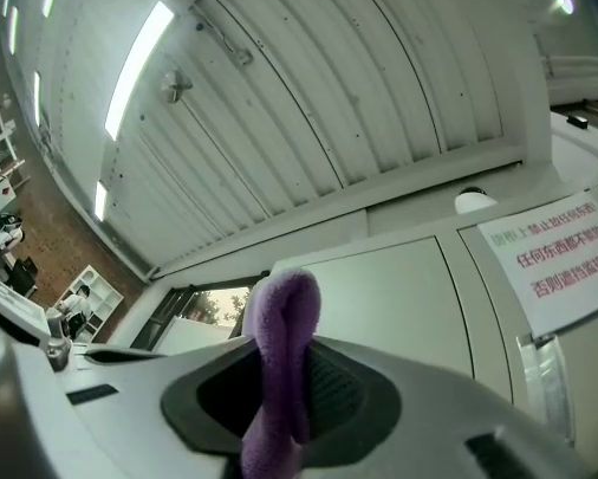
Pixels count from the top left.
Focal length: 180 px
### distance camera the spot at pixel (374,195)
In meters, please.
It's roughly 1.096 meters from the lens.

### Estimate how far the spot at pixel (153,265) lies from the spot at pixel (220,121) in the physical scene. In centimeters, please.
397.4 centimeters or so.

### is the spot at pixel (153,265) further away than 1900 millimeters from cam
Yes

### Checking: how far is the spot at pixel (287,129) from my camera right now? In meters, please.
1.140 meters from the camera.

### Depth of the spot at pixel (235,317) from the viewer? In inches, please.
About 59.2 inches from the camera.

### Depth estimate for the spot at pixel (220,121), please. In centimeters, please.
It's roughly 116.5 centimeters from the lens.

